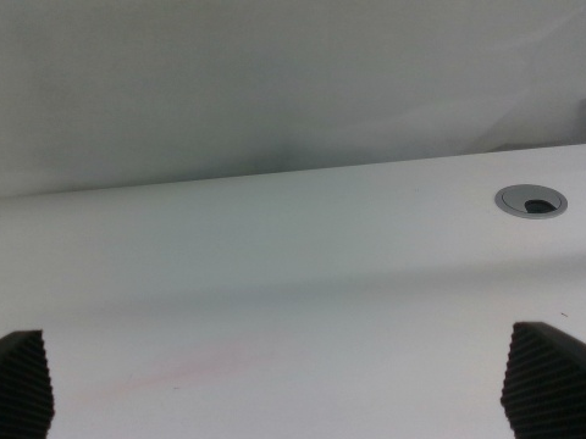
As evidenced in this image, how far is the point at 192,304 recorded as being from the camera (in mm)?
402

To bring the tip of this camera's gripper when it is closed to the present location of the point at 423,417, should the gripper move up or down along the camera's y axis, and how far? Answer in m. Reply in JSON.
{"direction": "down", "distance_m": 0.075}

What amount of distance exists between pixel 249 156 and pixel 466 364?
0.33 metres

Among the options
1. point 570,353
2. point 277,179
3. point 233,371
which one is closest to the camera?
point 570,353

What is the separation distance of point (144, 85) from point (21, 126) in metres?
0.13

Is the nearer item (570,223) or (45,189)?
(570,223)

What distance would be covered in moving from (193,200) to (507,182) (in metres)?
0.29

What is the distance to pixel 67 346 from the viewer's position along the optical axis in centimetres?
37.1

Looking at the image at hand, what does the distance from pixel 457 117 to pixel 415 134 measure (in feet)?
0.15

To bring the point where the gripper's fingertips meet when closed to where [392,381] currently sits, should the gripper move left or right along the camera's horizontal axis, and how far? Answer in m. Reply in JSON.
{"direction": "right", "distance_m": 0.060}

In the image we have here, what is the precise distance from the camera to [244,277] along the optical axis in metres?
0.43

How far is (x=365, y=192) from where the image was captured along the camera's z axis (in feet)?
1.73

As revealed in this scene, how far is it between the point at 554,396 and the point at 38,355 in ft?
0.33

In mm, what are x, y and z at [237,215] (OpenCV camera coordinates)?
(-52, -4, 509)

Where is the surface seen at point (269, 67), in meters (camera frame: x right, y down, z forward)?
(-0.024, -0.150, 0.546)

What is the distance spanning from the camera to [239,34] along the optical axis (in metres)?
0.53

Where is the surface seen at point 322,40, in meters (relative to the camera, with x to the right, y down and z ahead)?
(0.028, -0.173, 0.538)

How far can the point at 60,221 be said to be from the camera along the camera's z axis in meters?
0.52

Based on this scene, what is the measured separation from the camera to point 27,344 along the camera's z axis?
106 mm

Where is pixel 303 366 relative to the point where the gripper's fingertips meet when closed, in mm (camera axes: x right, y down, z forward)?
(8, 59, 224)

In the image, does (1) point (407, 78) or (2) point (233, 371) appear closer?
(2) point (233, 371)

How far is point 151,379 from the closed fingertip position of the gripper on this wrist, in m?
0.25

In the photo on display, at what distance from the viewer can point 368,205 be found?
1.652ft

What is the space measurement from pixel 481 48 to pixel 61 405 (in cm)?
49.3

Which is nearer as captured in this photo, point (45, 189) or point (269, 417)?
point (269, 417)

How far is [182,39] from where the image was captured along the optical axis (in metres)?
0.52

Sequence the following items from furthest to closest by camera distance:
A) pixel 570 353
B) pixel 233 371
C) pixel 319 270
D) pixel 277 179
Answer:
pixel 277 179 > pixel 319 270 > pixel 233 371 > pixel 570 353
